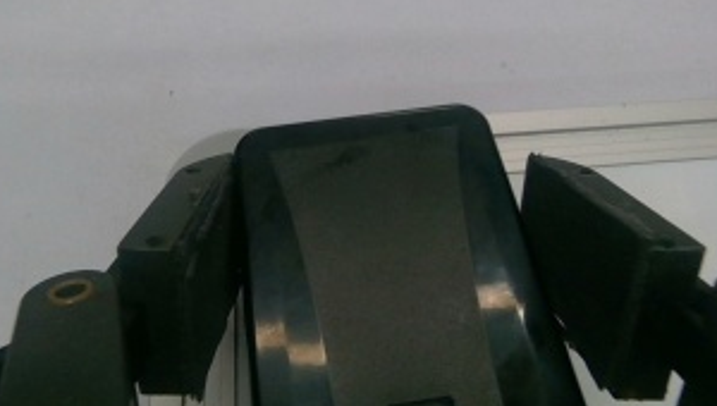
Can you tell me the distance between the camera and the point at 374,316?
0.256 feet

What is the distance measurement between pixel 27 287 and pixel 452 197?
0.10 meters

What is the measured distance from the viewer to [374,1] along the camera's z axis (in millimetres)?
170

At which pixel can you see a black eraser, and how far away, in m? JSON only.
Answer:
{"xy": [376, 235], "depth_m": 0.084}

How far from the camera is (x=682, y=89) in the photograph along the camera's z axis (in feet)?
0.52

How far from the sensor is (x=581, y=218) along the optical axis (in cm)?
8.1

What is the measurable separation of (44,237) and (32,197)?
1.3 centimetres

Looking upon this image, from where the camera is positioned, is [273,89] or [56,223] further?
[273,89]

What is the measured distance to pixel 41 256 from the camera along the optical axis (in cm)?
12.5

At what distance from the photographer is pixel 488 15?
0.17 metres

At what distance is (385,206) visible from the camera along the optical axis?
0.09 meters

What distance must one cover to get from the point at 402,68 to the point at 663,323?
0.11m

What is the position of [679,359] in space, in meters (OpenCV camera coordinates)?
(0.042, 0.020, 0.070)

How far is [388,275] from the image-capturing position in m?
0.08

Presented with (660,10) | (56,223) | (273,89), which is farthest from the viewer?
(660,10)

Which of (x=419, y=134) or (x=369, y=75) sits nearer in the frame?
(x=419, y=134)

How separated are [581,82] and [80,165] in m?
0.15

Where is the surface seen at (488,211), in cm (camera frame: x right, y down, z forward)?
(2.1, 0.1, 8.8)
